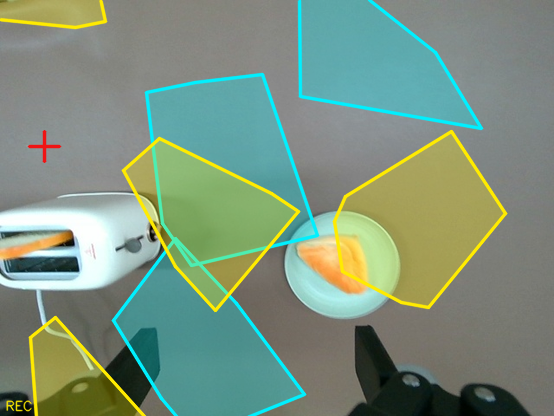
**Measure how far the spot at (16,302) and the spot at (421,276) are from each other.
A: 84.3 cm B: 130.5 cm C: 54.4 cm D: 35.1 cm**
A

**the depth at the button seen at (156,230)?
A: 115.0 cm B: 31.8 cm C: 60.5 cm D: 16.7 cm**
C

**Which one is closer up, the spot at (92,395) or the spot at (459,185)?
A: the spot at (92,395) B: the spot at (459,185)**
A

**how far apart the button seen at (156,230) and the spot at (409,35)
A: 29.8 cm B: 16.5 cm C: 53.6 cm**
C

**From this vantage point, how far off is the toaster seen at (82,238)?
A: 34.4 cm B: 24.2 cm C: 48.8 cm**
C

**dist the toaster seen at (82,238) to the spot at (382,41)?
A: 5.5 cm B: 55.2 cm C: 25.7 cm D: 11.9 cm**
B

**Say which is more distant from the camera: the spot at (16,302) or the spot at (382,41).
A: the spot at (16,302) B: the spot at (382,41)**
A

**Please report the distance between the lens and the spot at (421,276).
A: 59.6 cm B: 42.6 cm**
A

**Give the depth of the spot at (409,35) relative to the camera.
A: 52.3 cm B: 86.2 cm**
A

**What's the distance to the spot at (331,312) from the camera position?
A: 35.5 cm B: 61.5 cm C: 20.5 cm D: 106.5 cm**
B

